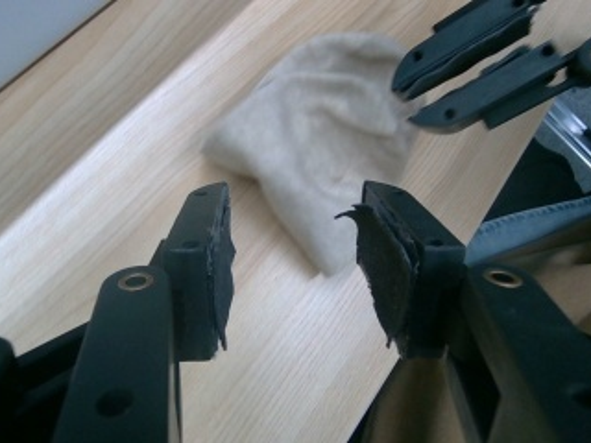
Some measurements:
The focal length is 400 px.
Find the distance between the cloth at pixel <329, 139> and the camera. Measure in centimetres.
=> 20.7 centimetres
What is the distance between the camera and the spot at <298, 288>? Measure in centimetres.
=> 19.1 centimetres
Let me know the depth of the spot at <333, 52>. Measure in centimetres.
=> 21.1 centimetres
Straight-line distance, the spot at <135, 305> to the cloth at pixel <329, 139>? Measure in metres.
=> 0.158 metres
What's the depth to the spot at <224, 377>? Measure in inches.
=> 6.8 inches
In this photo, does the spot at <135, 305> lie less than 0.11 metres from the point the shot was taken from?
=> yes
